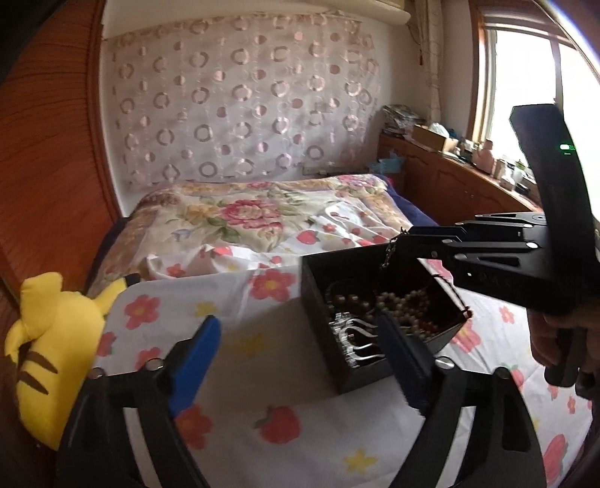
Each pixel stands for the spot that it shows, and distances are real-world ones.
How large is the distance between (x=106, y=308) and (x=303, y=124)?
1.873 meters

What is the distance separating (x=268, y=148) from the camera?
1785mm

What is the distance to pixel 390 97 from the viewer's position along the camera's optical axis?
169.0 cm

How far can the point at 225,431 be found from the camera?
140 mm

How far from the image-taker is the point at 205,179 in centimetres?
179.0

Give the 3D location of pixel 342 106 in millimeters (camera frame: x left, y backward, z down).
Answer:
(-369, -1662, -1282)

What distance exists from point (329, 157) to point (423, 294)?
195.3cm

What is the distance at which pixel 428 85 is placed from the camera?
1397mm

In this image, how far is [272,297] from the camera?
10.26 inches

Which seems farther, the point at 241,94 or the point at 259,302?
the point at 241,94

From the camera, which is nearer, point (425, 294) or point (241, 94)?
point (425, 294)

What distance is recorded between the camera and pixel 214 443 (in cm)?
12.9

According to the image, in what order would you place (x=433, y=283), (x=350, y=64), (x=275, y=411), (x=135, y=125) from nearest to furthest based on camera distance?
(x=275, y=411) → (x=433, y=283) → (x=135, y=125) → (x=350, y=64)

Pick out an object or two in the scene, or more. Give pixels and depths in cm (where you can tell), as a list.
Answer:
- chain (389, 256)
- floral cloth (240, 432): 14.1 cm

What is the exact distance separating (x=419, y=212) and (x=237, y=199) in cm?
91.3

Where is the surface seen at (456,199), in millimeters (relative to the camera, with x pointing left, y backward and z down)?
(-1056, -1259, -375)

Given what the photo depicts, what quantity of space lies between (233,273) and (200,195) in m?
0.950

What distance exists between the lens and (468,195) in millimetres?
1156
